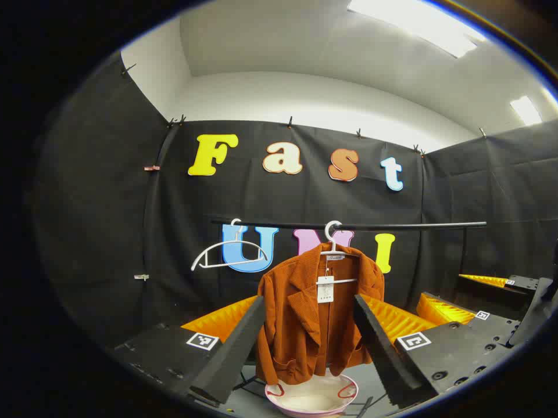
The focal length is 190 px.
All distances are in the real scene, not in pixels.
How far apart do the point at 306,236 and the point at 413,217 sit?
70.7 centimetres

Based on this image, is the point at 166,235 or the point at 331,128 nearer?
the point at 166,235

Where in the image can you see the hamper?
[311, 397]

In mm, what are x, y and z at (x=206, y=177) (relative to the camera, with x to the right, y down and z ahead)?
(-435, -211, 1033)

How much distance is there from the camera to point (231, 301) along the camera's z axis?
91.0 cm

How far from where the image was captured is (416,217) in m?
0.94

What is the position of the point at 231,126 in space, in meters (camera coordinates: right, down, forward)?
(-0.345, -0.629, 1.118)

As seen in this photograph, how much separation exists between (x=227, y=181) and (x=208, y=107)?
1221mm

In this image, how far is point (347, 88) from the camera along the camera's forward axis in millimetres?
1632

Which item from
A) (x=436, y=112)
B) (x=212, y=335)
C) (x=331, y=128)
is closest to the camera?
(x=212, y=335)

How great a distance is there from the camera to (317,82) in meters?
1.67

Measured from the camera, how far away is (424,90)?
123.8 centimetres

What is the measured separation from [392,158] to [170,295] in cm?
177.6

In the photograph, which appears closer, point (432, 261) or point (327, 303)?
point (327, 303)

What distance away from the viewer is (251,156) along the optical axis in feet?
3.52

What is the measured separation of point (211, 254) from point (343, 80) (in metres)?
2.49

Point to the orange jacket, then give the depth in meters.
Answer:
[310,319], 0.399 meters

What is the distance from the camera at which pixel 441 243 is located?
2.583 ft

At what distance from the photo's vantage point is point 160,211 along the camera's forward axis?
98.2cm
